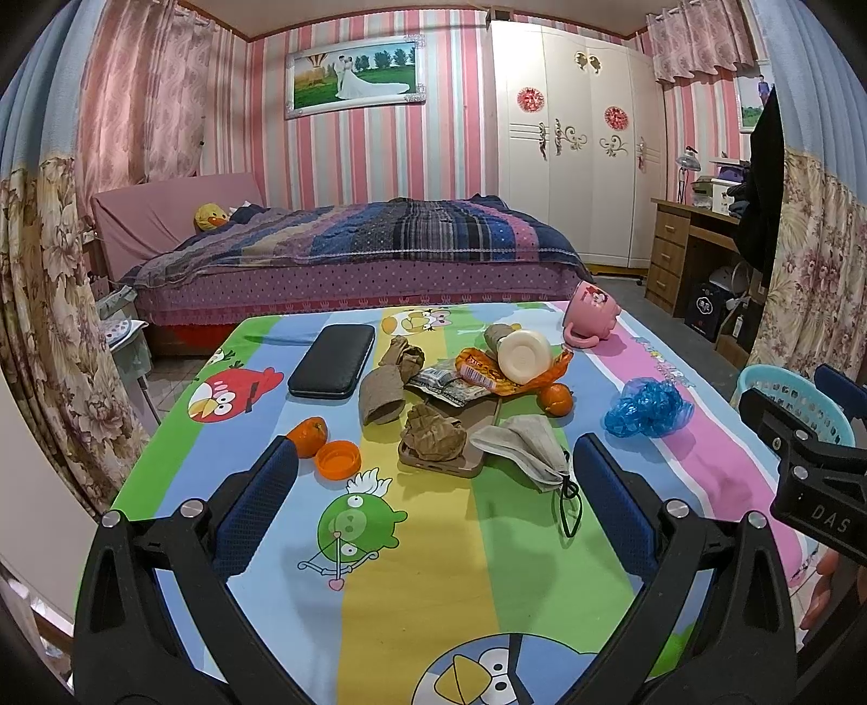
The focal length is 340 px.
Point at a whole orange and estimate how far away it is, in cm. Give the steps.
Location: (555, 400)
Opposite edges: (551, 384), (559, 416)
Apparent span = sqrt((559 - 551)^2 + (416 - 384)^2) = 33 px
Actual span: about 3.3 cm
Depth = focal length * actual span / apparent span = 340 * 3.3 / 33 = 34.0 cm
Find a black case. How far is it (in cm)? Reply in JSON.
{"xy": [329, 370], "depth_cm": 38.5}
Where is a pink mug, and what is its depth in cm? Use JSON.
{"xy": [591, 314], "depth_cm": 43.7}
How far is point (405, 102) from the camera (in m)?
2.456
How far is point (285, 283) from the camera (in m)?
1.183
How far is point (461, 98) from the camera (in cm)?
244.3
